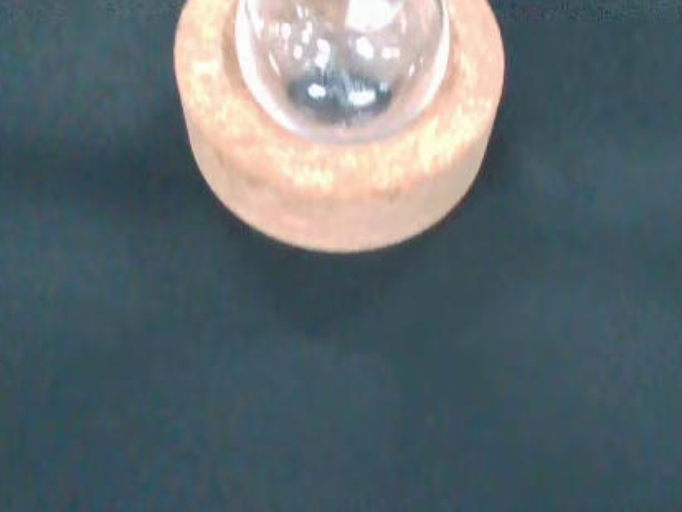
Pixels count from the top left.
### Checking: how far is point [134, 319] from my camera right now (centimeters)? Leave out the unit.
24.1

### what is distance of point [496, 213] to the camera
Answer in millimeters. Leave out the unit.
257

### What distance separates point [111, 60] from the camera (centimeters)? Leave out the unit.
27.1

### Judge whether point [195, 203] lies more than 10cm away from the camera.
Yes.

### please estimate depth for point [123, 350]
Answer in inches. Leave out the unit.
9.4

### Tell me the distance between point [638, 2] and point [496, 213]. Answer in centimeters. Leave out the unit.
8.3

